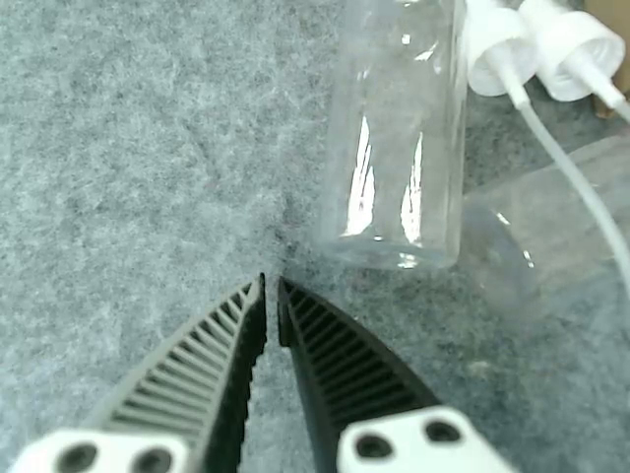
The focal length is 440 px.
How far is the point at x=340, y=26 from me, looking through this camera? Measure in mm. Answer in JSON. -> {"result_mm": 160}
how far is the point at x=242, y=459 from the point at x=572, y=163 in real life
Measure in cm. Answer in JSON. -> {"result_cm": 14.0}
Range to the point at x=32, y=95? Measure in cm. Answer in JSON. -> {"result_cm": 16.2}
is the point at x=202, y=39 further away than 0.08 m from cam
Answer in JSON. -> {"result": true}
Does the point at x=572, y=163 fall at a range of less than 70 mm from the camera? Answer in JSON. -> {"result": false}
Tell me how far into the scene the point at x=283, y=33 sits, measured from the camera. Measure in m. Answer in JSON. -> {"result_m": 0.161}
